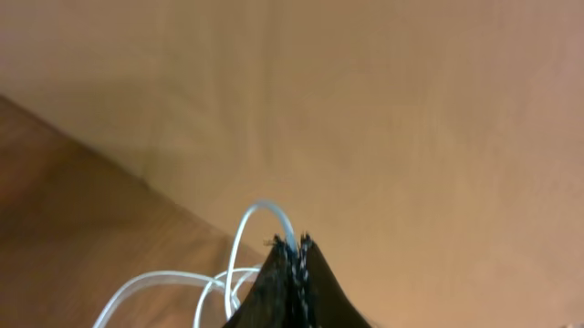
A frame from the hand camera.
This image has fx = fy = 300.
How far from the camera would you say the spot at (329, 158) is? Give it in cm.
I'd say 23.0 centimetres.
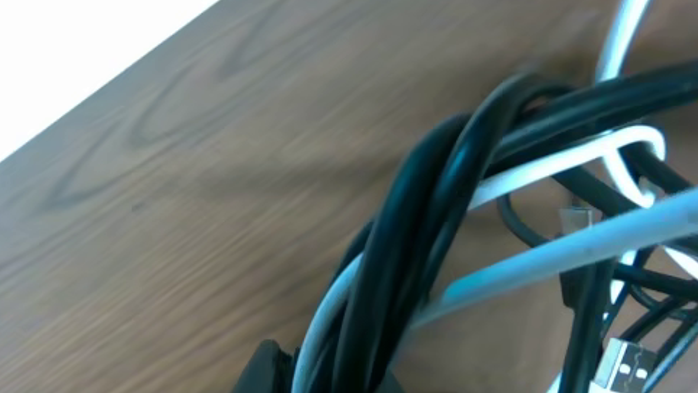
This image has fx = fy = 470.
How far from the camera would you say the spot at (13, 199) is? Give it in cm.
I'd say 41.2 centimetres.
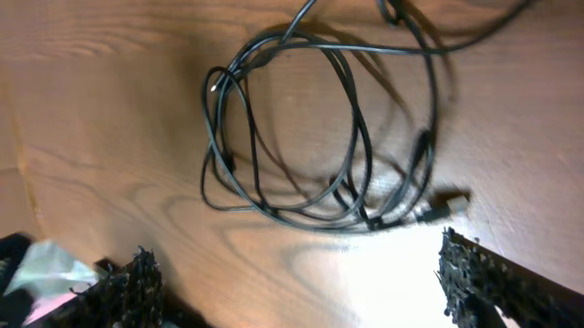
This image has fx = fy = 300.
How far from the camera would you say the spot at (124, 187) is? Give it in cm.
I'd say 47.6 centimetres.
